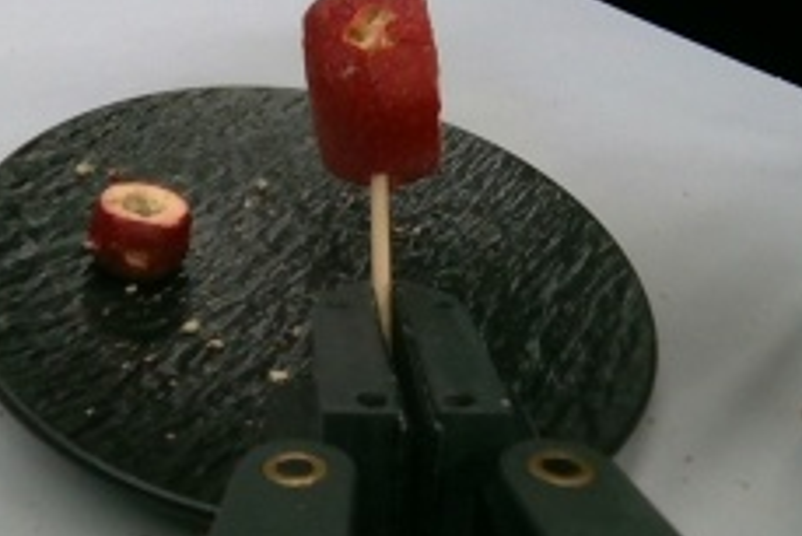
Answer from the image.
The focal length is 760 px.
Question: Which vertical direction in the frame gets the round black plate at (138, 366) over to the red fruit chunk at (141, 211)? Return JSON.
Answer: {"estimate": "up"}

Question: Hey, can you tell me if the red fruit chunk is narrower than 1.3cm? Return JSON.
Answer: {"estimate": false}

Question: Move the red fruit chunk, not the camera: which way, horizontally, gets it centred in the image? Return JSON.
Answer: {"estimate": "right"}

